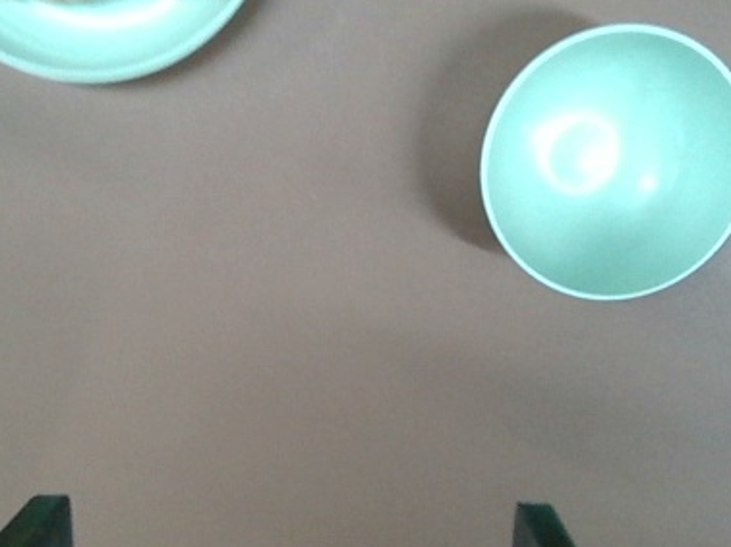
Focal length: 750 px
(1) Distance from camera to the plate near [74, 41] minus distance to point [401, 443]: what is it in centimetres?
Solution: Approx. -7.7 cm.
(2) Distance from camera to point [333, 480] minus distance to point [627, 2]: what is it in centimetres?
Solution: Approx. 6.5 cm.
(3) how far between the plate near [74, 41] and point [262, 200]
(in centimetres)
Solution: Approx. 12.8 cm.
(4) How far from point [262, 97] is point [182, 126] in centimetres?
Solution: Approx. 4.7 cm.
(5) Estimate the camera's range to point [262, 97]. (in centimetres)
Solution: Approx. 40.4 cm.
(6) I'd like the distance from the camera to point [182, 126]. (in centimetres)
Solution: Approx. 40.6 cm.
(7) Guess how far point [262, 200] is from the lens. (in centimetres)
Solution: Approx. 41.8 cm.
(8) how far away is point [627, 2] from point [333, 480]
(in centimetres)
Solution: Approx. 32.2 cm.
